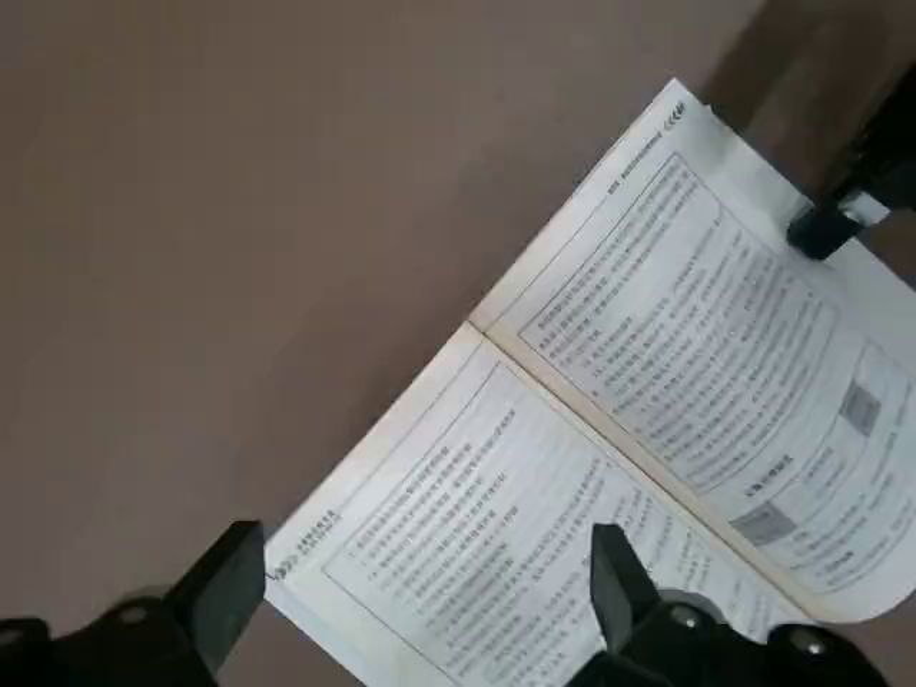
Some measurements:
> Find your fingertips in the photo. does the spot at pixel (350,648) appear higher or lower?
lower
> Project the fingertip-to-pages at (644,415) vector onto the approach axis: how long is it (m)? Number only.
0.10
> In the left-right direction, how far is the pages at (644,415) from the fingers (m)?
0.09 right
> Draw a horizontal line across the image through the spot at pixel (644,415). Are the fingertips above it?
no
